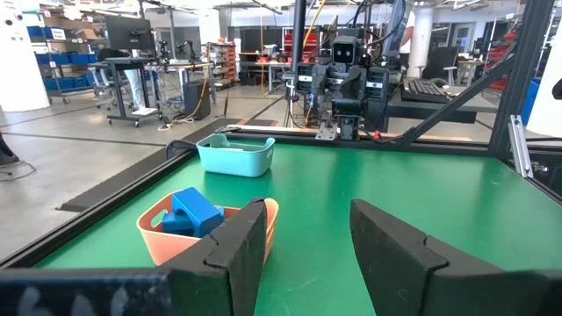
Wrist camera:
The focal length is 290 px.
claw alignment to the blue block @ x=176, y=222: 0.137 m left and 0.129 m down.
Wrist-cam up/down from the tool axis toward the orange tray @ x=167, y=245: Down.
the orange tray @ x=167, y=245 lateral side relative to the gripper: Left.
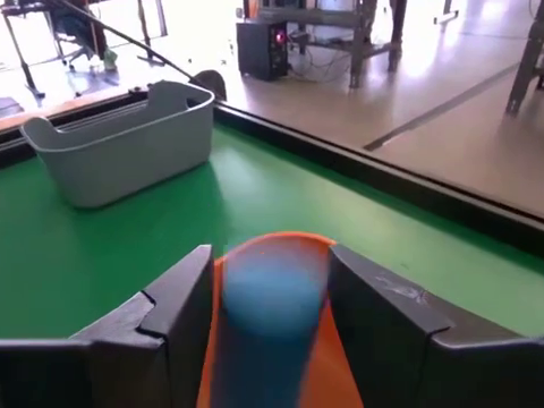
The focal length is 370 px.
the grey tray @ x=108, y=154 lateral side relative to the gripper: Left.
